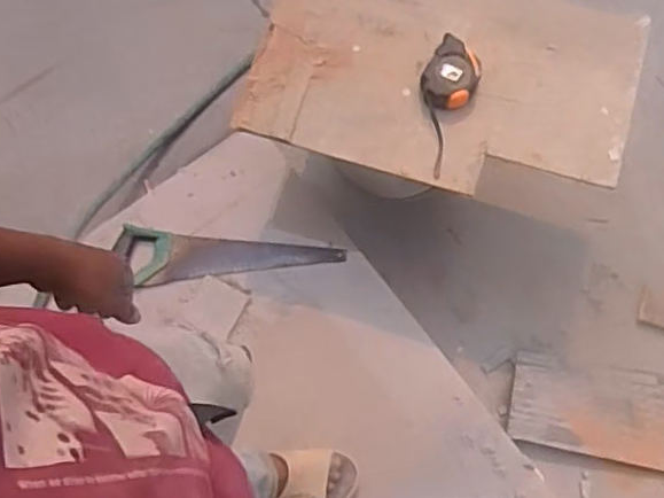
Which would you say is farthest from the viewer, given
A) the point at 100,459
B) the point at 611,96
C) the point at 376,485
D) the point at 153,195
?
the point at 153,195

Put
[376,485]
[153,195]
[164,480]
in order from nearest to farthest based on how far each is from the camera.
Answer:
[164,480] → [376,485] → [153,195]

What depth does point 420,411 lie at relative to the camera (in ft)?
4.284

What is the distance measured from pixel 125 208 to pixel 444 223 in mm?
632

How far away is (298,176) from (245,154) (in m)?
0.121

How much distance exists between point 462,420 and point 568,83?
607 mm

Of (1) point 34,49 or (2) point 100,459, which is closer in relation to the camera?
(2) point 100,459

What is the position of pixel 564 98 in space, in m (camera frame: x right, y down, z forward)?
(0.371, -0.240, 1.145)

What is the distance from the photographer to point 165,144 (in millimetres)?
1555

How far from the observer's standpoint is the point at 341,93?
1.182 metres

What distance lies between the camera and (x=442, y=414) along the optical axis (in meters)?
1.298

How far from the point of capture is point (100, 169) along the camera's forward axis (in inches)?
60.73

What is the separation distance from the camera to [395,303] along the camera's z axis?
1.360 m

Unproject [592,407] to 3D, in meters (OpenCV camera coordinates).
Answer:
(0.493, 0.301, 1.359)

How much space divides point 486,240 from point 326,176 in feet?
1.163

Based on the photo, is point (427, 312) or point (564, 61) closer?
point (564, 61)

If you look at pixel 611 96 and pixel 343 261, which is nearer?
pixel 611 96

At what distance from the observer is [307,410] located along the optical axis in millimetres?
1332

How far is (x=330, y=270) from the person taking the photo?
1393 mm

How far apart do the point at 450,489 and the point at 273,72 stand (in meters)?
0.772

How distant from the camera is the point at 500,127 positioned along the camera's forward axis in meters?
1.143

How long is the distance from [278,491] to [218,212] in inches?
21.07

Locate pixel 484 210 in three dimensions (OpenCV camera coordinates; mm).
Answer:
(315, -79, 1491)
